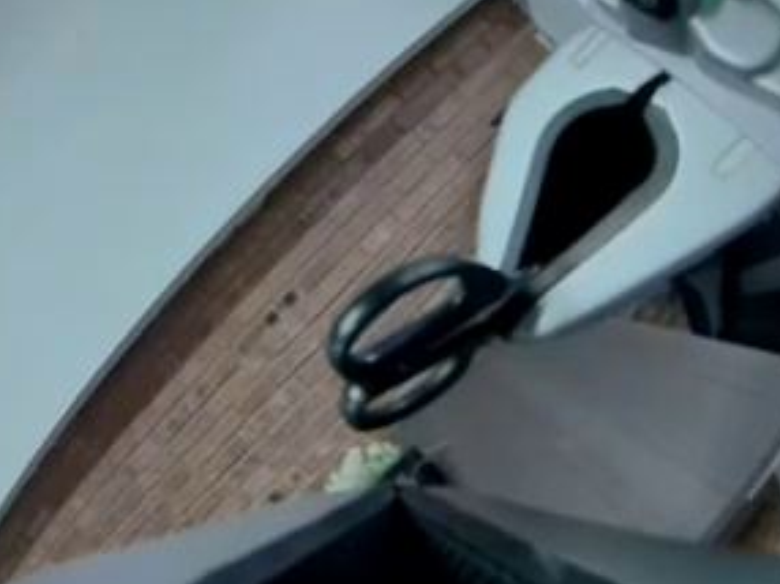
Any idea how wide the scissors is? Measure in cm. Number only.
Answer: 6.1
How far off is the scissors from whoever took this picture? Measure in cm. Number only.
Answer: 12.3
